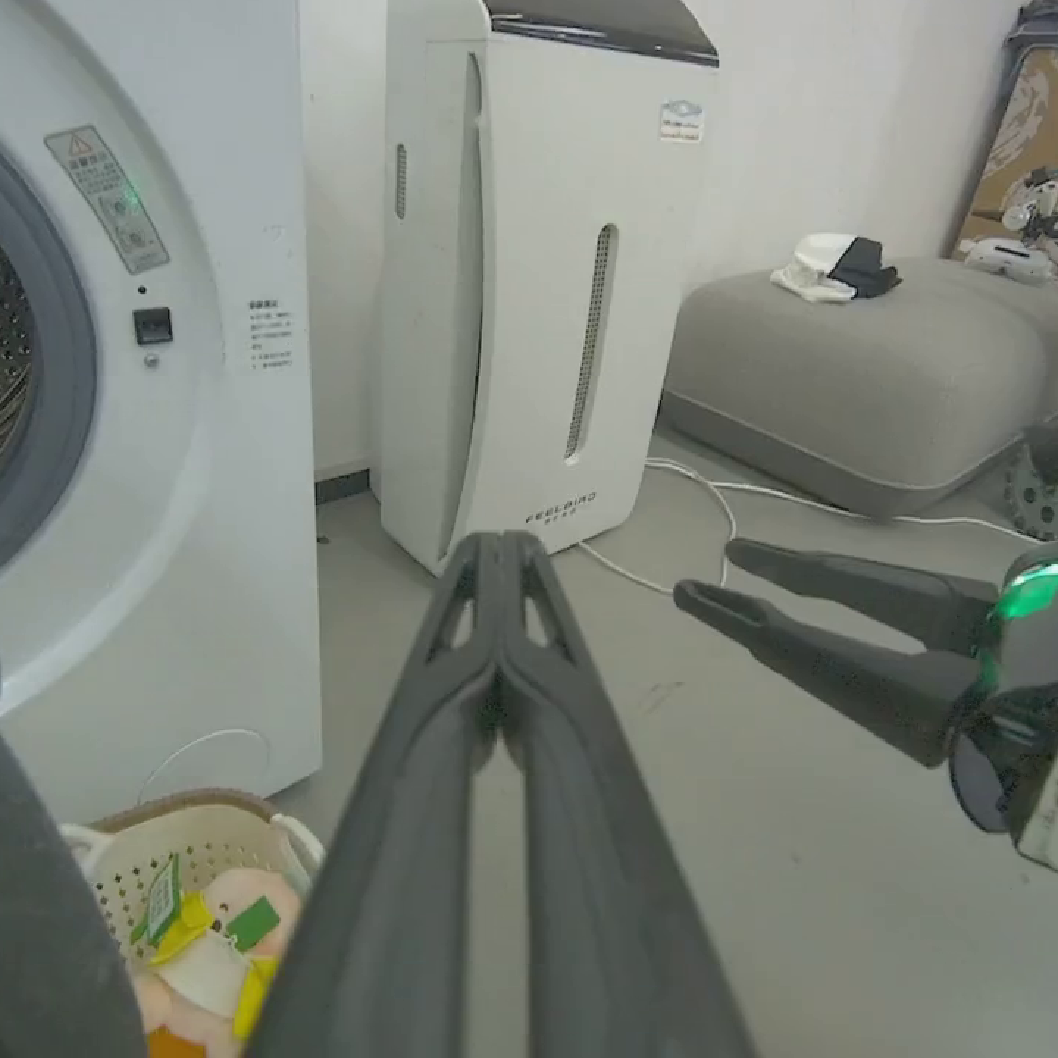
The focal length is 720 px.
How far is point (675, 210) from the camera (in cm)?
94.1
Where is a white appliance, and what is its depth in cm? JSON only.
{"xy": [550, 90], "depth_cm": 74.8}
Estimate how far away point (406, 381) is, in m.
0.964
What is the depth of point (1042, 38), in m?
1.926
